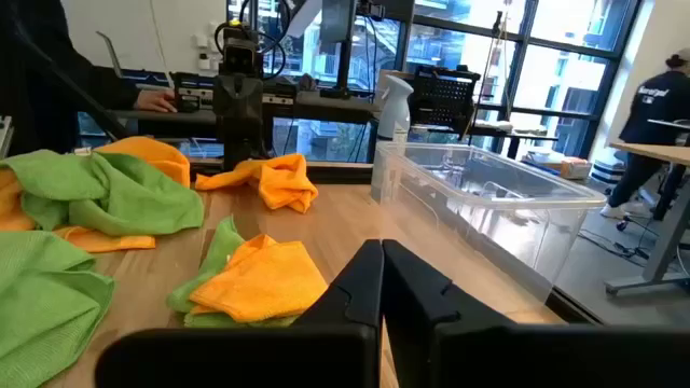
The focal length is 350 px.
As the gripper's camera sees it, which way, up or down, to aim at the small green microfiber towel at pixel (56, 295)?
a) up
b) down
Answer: b)
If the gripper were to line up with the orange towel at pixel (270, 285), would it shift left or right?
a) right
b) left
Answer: b)
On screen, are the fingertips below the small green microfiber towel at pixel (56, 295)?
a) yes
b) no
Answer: b)
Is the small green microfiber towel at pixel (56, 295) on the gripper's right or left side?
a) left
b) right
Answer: a)
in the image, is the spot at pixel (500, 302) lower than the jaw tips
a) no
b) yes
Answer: b)
